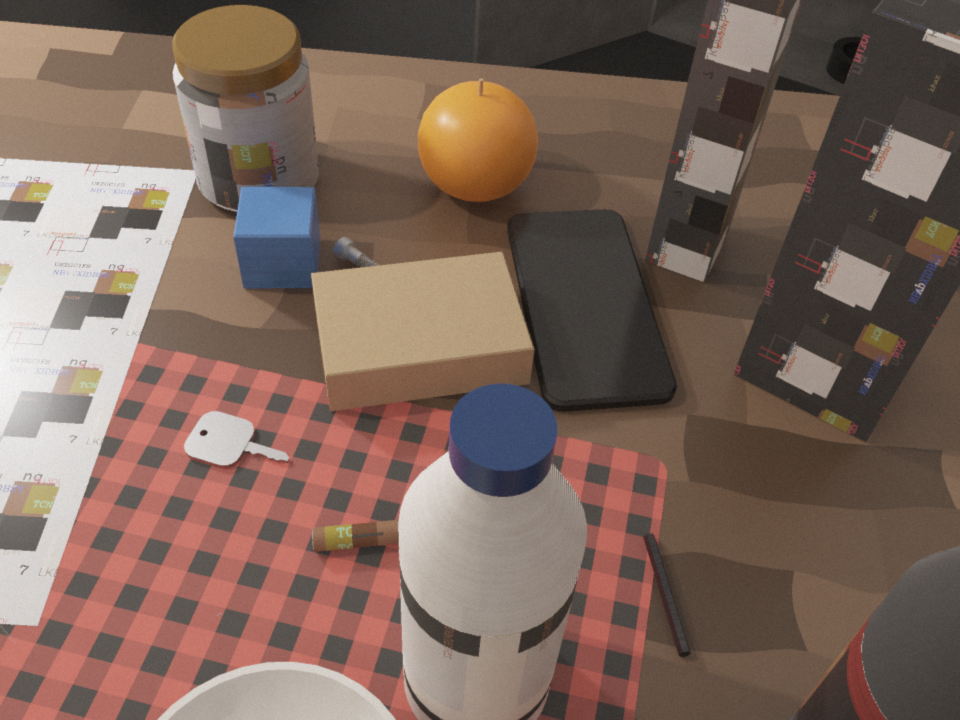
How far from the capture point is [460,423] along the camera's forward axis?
0.272 m

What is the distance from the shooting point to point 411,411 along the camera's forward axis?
49.1 centimetres

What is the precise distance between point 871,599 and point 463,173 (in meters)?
0.304

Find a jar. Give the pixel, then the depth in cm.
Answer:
(245, 102), 51.7 cm

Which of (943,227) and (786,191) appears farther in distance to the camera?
(786,191)

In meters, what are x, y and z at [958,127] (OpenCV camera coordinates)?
(0.177, -0.086, 0.364)

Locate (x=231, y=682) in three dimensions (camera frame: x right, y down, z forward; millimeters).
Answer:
(-94, 123, 374)

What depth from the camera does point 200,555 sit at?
0.434 m

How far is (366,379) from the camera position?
1.556 ft

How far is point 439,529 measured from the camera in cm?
29.0

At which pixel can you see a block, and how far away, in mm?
[277, 237], 511 mm

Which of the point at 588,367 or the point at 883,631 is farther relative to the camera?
the point at 588,367

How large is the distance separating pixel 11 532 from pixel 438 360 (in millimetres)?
207

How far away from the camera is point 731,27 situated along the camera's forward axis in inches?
17.59

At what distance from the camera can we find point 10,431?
0.472 meters

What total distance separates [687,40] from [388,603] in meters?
1.972

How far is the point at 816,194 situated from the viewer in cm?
41.8

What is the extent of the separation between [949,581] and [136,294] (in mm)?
423

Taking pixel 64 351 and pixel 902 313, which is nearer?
pixel 902 313
